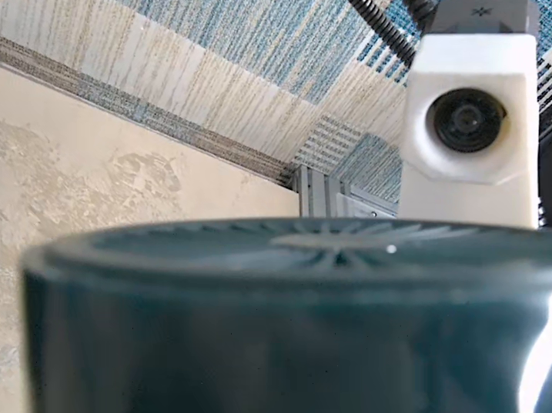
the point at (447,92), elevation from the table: 405 millimeters
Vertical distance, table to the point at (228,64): 89 millimeters
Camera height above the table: 460 millimeters
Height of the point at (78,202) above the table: 0 millimeters
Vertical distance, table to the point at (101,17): 67 millimeters
